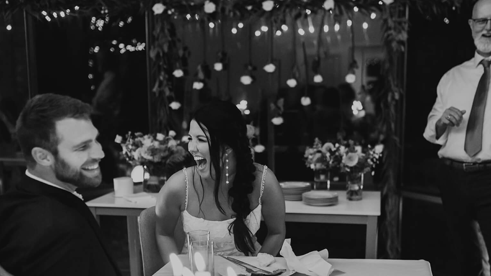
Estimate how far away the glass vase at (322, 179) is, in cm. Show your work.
Edge pixels: (322, 168), (322, 189)
True size ≈ 15.4 cm
Size in pixels = 189 − 168 = 21 px
Focal length ≈ 530 px
Distance from the camera = focal length × true size / size in pixels = 530 × 15.4 / 21 = 388.7 cm
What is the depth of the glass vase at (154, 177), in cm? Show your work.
Edge pixels: (154, 165), (154, 193)
True size ≈ 20.3 cm
Size in pixels = 193 − 165 = 28 px
Distance from the camera = focal length × true size / size in pixels = 530 × 20.3 / 28 = 384.2 cm
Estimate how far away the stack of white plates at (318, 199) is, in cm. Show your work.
Edge pixels: (302, 198), (338, 198)
True size ≈ 23.3 cm
Size in pixels = 338 − 302 = 36 px
Distance from the camera = focal length × true size / size in pixels = 530 × 23.3 / 36 = 343.0 cm
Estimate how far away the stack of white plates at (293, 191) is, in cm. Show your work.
Edge pixels: (281, 187), (311, 187)
True size ≈ 20.8 cm
Size in pixels = 311 − 281 = 30 px
Distance from the camera = focal length × true size / size in pixels = 530 × 20.8 / 30 = 367.5 cm
